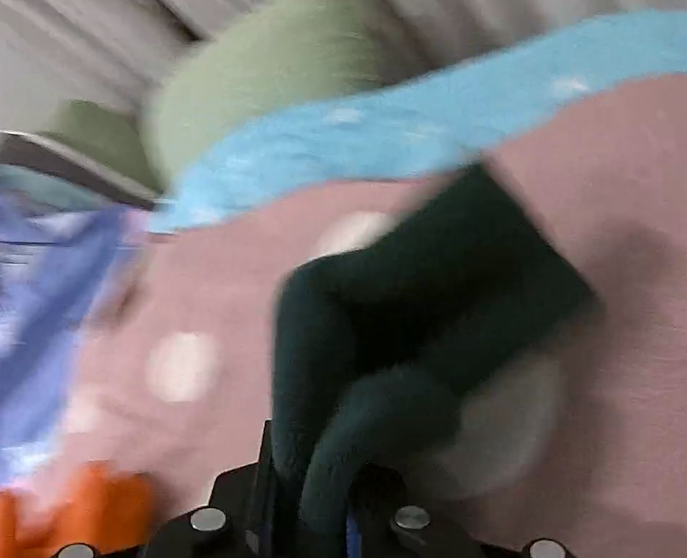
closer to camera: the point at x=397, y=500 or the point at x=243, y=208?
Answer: point at x=397, y=500
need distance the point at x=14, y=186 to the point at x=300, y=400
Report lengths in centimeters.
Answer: 105.6
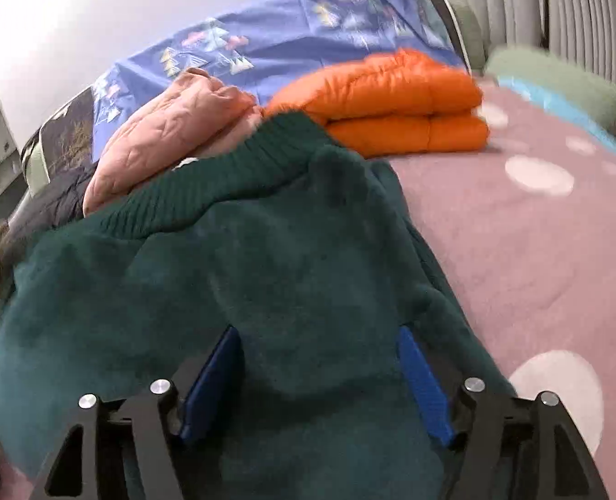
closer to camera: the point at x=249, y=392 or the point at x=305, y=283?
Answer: point at x=249, y=392
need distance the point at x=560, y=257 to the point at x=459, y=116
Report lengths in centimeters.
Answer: 16.7
